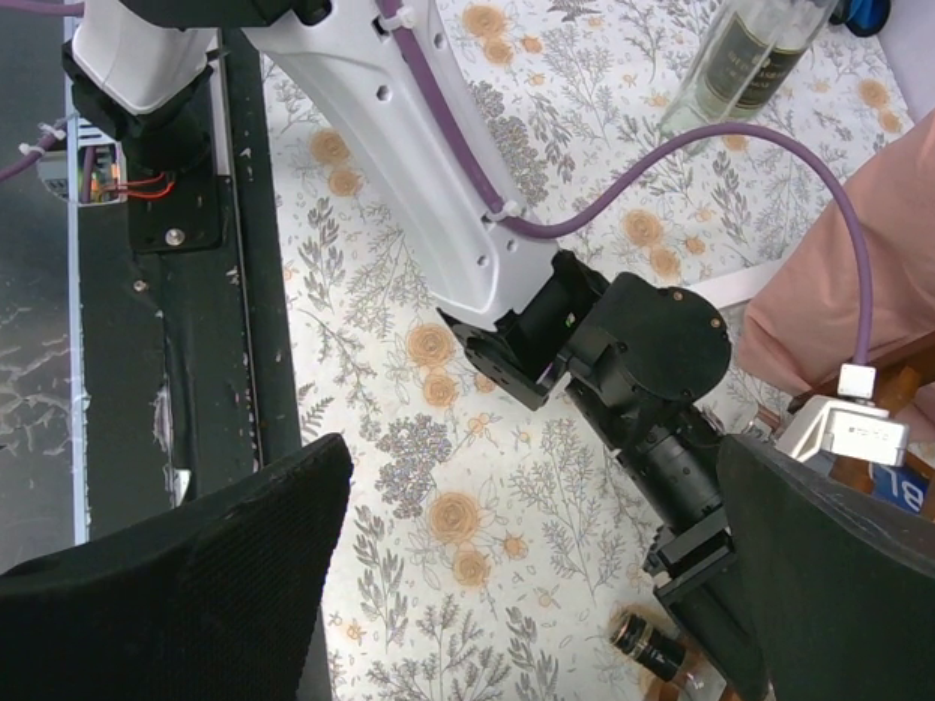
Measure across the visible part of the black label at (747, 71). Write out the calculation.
Real size: about 5.7 cm
Endpoints: (731, 99), (764, 43)
Size in the image = sqrt((764 - 731)^2 + (99 - 43)^2) = 65 px
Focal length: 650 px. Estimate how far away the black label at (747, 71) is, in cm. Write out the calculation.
Depth = focal length * real size / size in the image = 650 * 5.7 / 65 = 57.0 cm
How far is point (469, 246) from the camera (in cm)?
31.3
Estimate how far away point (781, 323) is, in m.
0.548
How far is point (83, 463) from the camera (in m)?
0.484
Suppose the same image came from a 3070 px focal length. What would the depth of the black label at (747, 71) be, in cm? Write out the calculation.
Depth = focal length * real size / size in the image = 3070 * 5.7 / 65 = 269.2 cm
